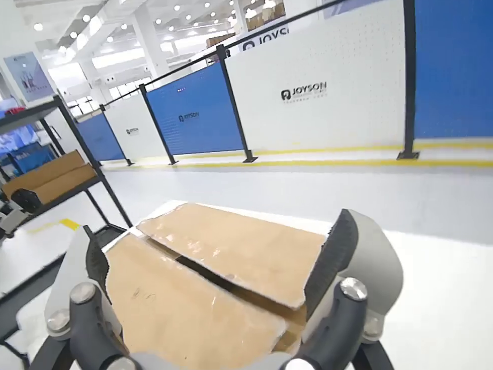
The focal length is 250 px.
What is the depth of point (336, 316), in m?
0.070
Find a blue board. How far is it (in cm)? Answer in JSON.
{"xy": [193, 111], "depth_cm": 289.0}
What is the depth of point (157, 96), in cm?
307.6
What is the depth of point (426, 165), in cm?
157.9
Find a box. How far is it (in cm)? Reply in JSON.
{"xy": [63, 173], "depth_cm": 99.0}
